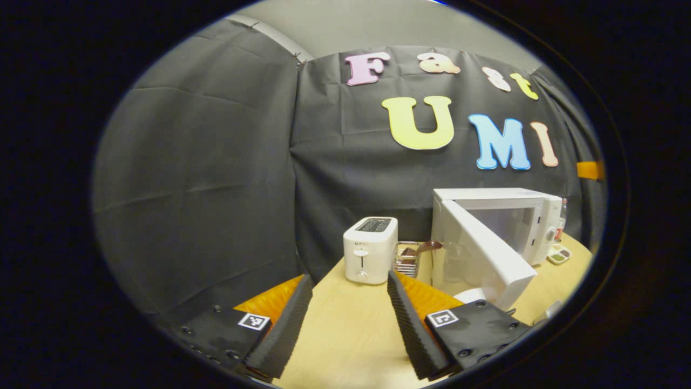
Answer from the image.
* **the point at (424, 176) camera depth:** 0.718 m
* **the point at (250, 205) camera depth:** 0.622 m
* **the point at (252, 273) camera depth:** 0.578 m
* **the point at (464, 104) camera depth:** 0.606 m
